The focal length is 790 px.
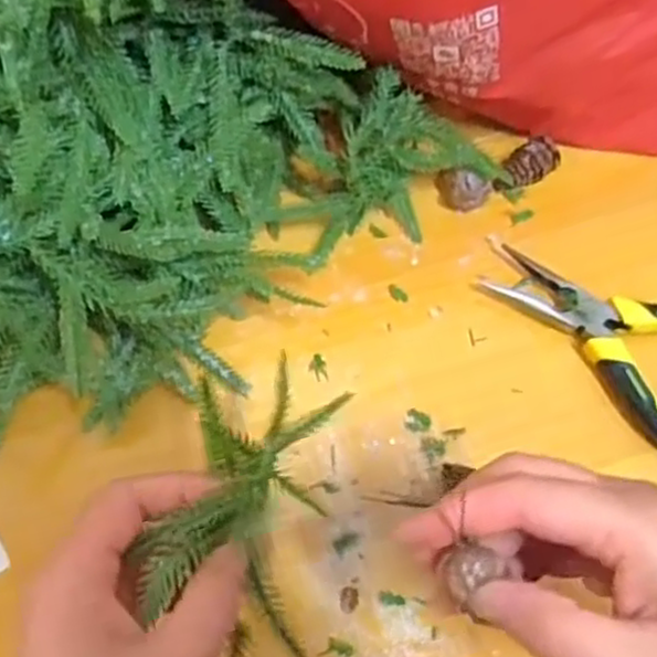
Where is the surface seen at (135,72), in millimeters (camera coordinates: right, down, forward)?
(-95, -124, 404)

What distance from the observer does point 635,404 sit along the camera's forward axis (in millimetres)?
395

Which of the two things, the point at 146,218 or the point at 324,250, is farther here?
the point at 324,250

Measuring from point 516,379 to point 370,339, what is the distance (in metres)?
0.079

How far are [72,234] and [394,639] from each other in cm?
24.0

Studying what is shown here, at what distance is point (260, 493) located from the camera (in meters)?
0.268

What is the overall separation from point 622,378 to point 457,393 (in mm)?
81

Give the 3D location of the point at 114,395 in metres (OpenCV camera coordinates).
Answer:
(-0.105, 0.034, 0.387)

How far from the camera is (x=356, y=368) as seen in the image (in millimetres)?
416

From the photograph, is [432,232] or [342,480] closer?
[342,480]

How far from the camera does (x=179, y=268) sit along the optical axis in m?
0.415

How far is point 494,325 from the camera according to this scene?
42.5 centimetres

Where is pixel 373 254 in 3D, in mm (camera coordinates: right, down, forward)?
(25, -40, 447)

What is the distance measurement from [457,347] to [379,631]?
0.499 feet

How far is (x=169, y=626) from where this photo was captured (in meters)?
0.234

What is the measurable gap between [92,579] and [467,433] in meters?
0.227

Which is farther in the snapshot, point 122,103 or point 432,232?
point 432,232

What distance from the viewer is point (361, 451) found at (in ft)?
1.307

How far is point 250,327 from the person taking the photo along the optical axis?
0.428 m

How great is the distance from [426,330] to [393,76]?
13.0cm

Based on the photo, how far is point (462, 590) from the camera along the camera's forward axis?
0.237 meters
